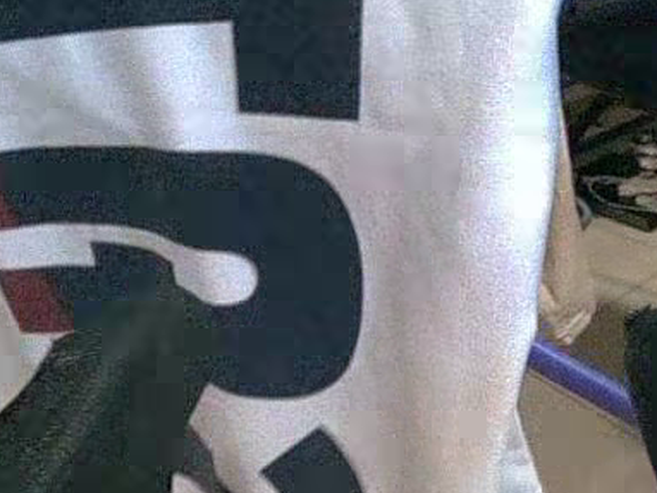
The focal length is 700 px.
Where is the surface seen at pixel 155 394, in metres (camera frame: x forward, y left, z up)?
(0.080, 0.020, -0.017)

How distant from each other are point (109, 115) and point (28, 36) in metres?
0.026

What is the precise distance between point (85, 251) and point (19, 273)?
0.025m

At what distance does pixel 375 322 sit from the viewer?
0.507 ft

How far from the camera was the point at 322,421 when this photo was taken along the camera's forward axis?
0.177m

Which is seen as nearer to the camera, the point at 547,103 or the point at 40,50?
the point at 547,103

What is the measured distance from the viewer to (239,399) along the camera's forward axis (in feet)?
0.601

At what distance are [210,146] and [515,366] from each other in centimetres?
8.0

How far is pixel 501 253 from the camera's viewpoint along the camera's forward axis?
0.389 feet

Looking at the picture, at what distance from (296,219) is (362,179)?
20 millimetres

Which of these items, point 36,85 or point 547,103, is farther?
point 36,85

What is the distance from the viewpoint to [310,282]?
0.160 metres

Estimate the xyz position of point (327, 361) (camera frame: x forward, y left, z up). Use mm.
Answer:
(168, 0, -28)

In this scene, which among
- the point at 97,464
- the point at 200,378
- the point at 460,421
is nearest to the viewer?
the point at 97,464

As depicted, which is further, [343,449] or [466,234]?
[343,449]

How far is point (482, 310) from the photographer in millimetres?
125

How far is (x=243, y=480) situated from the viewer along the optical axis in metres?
0.199

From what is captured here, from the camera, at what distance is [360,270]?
0.152 meters

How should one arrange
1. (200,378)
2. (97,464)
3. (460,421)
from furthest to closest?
(460,421), (200,378), (97,464)

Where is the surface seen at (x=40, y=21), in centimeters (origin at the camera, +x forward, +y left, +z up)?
(16.1, 6.5, 5.1)

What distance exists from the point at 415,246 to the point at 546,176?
0.033 m

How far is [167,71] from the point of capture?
5.92 inches

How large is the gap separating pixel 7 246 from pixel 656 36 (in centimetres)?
16.7
